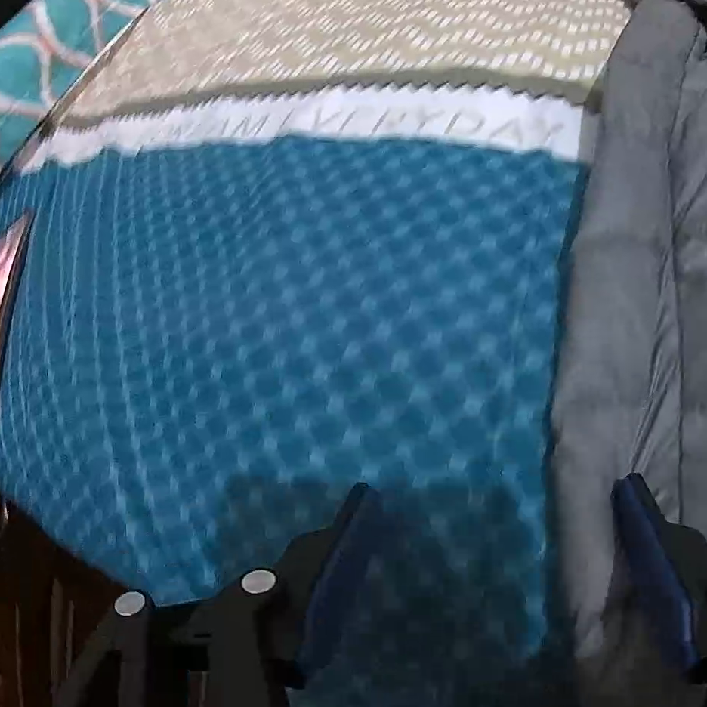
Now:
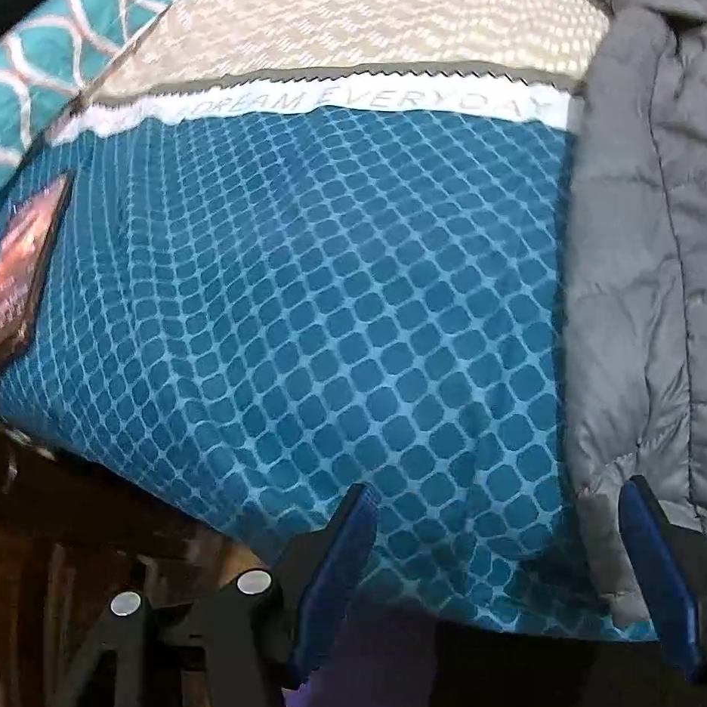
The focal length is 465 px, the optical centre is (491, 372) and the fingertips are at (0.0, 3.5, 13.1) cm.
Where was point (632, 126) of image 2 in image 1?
[653, 144]
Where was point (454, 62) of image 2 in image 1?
[444, 69]
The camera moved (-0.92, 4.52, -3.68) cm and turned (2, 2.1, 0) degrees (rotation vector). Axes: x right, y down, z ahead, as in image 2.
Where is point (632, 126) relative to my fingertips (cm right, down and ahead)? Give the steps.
Match in image 1: (653, 144)
Lens distortion: too large to triangulate
Depth: about 19.0 cm
Right of the camera: about 6.7 cm
Down from the camera: about -11.6 cm
From the fingertips = (right, down, depth) - fingertips = (6.7, -11.6, 19.0) - (0.0, 3.5, 13.1) = (6.7, -15.1, 5.9) cm
Between the fingers? no
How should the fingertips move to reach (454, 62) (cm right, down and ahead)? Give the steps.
Match in image 1: (444, 69)
Lens distortion: too large to triangulate
Depth: about 25.1 cm
Right of the camera: about -2.4 cm
Down from the camera: about -20.0 cm
From the fingertips = (right, down, depth) - fingertips = (-2.4, -20.0, 25.1) - (0.0, 3.5, 13.1) = (-2.4, -23.5, 12.0) cm
Between the fingers? no
